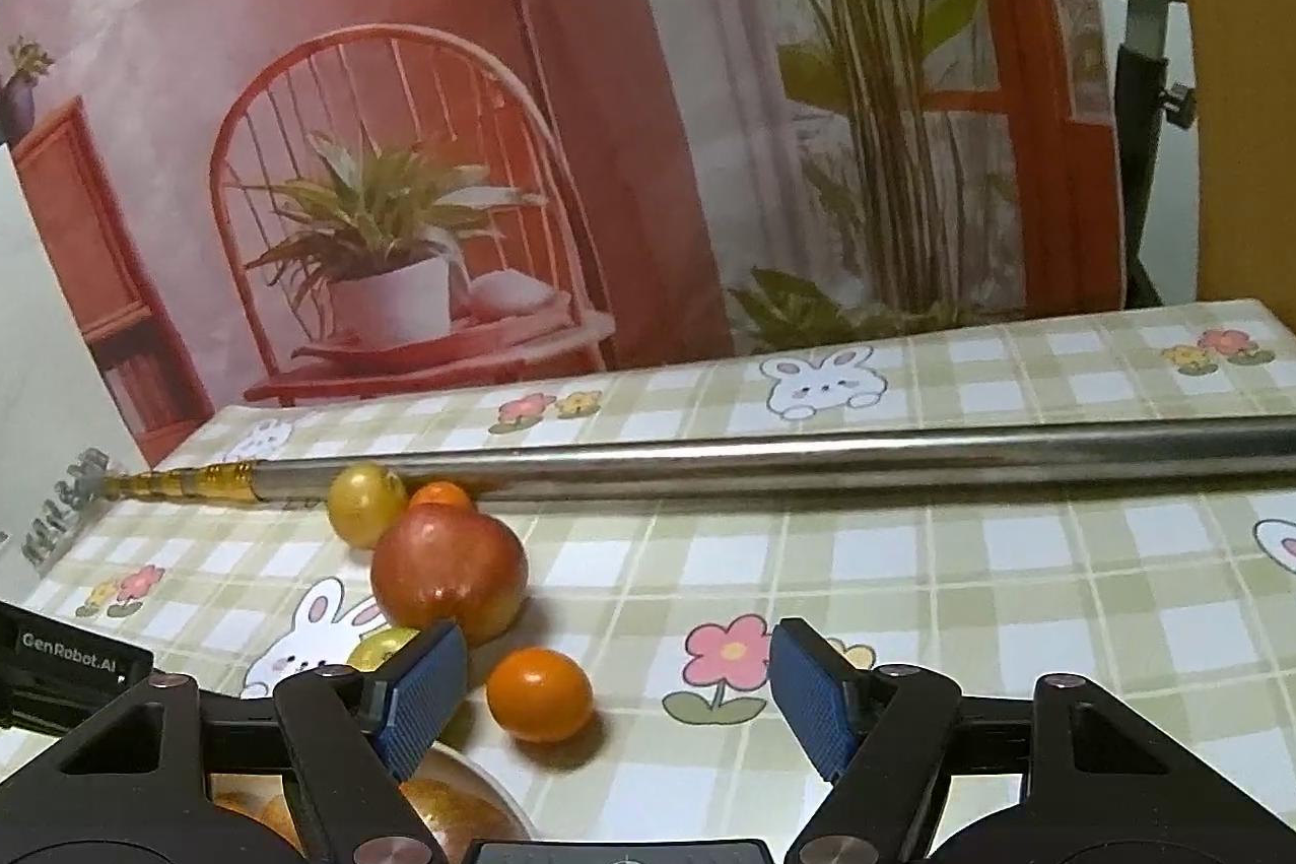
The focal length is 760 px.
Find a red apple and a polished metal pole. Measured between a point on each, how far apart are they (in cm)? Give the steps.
Red apple: at (447, 563), depth ≈ 30.0 cm
Polished metal pole: at (1252, 445), depth ≈ 25.0 cm
Gap across the image ≈ 35.5 cm
Depth gap = 30.0 - 25.0 = 5.0 cm
Distance = √(gap across the image² + depth gap²) = √(35.5² + 5.0²) = 35.9 cm
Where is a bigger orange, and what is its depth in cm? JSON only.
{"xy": [537, 692], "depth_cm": 25.5}
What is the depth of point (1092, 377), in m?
0.368
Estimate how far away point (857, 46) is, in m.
0.537
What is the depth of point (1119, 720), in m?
0.071
